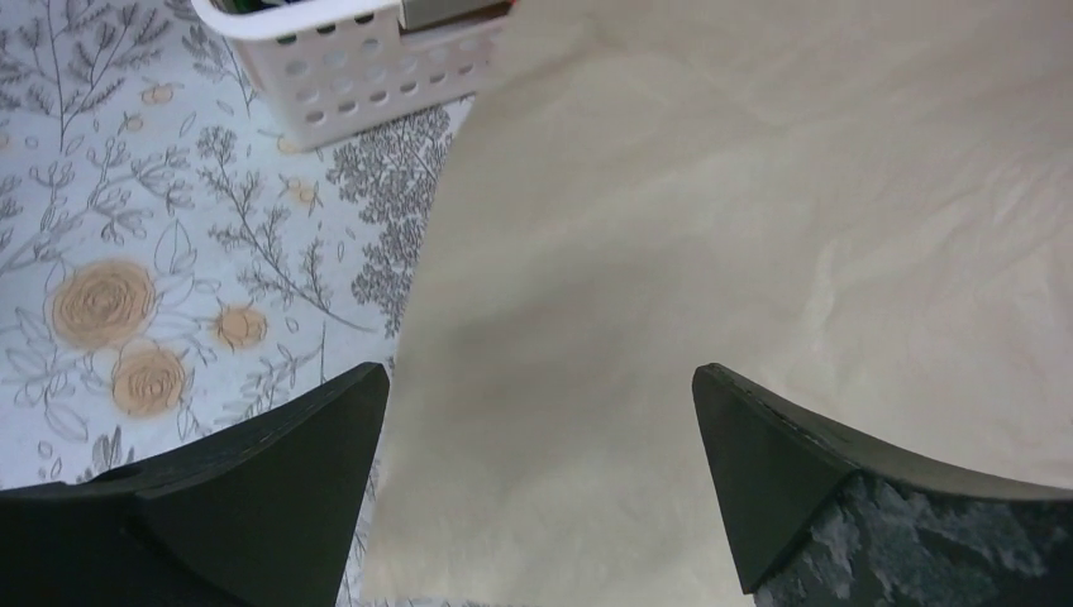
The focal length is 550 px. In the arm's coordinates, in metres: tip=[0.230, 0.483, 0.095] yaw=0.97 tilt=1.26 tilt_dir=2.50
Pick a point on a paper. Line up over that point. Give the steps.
Paper: at (758, 182)
Spot straight below the gripper: (514, 429)
Offset right in the picture ≈ 0.128 m
Offset up in the picture ≈ 0.131 m
Picture right, in the arm's axes = (cos(yaw), sin(yaw)) = (cos(0.97), sin(0.97)) = (0.565, 0.825)
Picture up, in the arm's axes = (-sin(yaw), cos(yaw)) = (-0.825, 0.565)
Move = offset right * picture right + offset up * picture up = 0.128 * (0.565, 0.825) + 0.131 * (-0.825, 0.565) = (-0.036, 0.180) m
Goal = tip + move = (0.230, 0.483) + (-0.036, 0.180) = (0.194, 0.663) m
Length of the move = sqrt((-0.036)^2 + 0.180^2) = 0.184 m
Lined up before moving (within 0.02 m)? 0.184 >= 0.02, so no
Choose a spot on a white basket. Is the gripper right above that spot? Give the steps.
White basket: at (344, 75)
Spot straight below the gripper: (514, 429)
Offset right in the picture ≈ -0.076 m
Offset up in the picture ≈ 0.134 m
Picture right, in the arm's axes = (cos(yaw), sin(yaw)) = (cos(0.97), sin(0.97)) = (0.565, 0.825)
Picture up, in the arm's axes = (-sin(yaw), cos(yaw)) = (-0.825, 0.565)
Move = offset right * picture right + offset up * picture up = -0.076 * (0.565, 0.825) + 0.134 * (-0.825, 0.565) = (-0.153, 0.013) m
Goal = tip + move = (0.230, 0.483) + (-0.153, 0.013) = (0.077, 0.496) m
Length of the move = sqrt((-0.153)^2 + 0.013^2) = 0.154 m
Lined up (within 0.02 m)? 0.154 >= 0.02, so no
